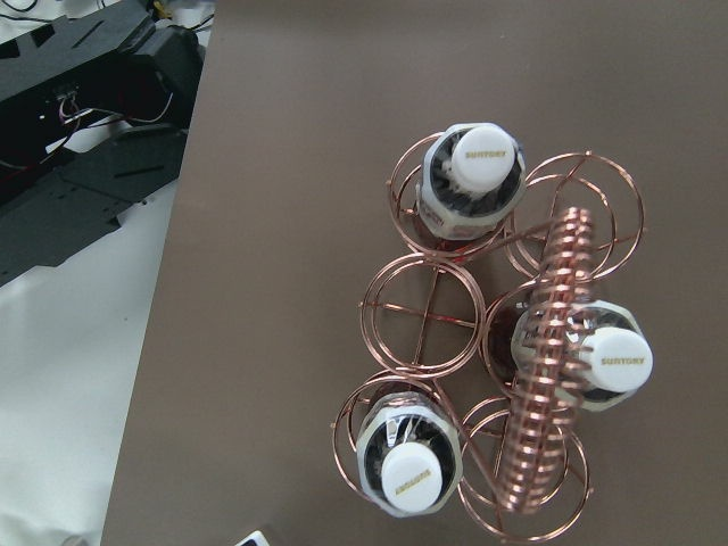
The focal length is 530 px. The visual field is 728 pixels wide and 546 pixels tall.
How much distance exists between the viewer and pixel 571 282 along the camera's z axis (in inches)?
8.59

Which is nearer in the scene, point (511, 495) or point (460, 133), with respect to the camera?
point (511, 495)

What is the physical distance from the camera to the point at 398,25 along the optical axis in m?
0.50

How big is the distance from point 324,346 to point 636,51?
15.17 inches

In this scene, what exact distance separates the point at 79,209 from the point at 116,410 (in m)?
0.24

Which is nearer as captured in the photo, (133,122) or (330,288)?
(330,288)

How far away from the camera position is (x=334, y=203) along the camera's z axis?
502mm

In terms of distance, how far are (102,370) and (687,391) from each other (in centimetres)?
61.8

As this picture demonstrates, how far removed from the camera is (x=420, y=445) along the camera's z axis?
28.5 centimetres

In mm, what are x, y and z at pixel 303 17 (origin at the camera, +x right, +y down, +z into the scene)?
(-60, -253, 518)

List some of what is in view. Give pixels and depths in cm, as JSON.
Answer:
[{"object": "basket", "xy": [427, 323], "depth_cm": 48.2}, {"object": "coil handle", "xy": [552, 341], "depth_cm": 22.7}, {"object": "tea", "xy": [445, 197], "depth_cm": 30.2}]

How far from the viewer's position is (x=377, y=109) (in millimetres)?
501

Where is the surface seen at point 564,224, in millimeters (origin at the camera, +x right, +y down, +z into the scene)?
(82, -21, 216)

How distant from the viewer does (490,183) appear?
27.3 centimetres

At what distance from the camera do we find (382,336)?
488 mm

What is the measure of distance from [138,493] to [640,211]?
1.757ft

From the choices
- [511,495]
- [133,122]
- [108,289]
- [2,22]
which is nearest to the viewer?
[511,495]

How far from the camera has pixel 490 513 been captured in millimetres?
464
